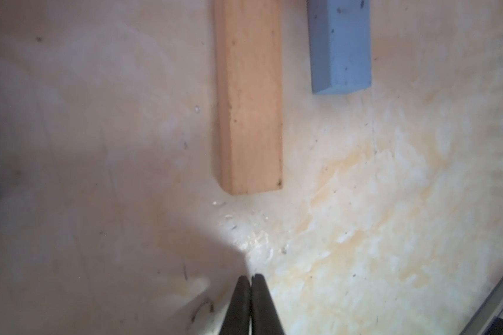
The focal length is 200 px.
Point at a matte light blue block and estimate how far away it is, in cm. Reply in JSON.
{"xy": [339, 18], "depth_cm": 9.3}
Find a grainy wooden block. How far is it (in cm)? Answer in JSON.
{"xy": [247, 20], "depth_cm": 7.6}
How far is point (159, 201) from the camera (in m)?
0.08
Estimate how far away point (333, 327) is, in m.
0.13
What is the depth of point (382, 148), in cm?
13.7
